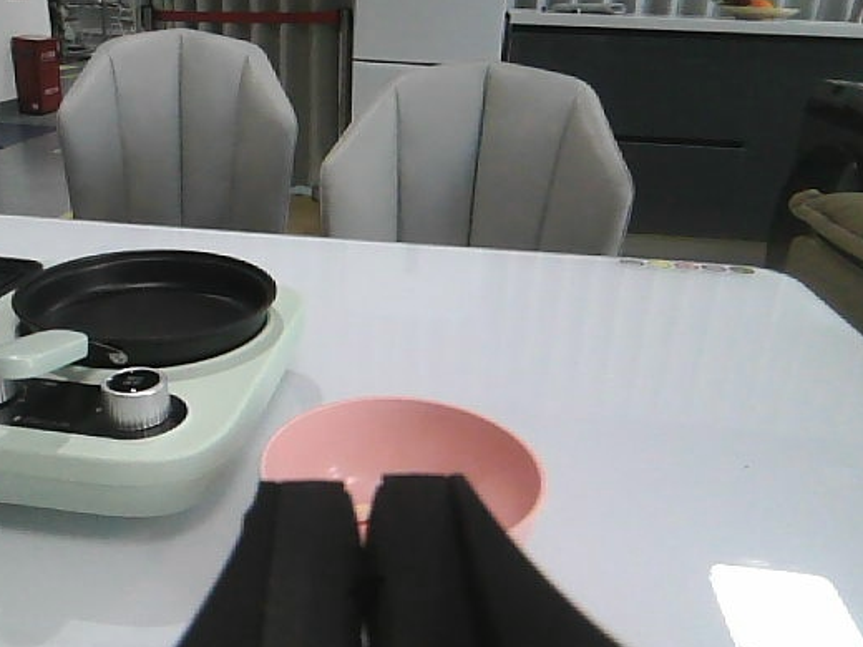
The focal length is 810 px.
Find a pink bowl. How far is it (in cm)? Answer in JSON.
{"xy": [354, 442], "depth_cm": 42.9}
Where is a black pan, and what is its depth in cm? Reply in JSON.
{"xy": [161, 306], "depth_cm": 56.4}
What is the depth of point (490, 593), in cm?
8.5
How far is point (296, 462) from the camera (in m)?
0.404
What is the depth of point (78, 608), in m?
0.371
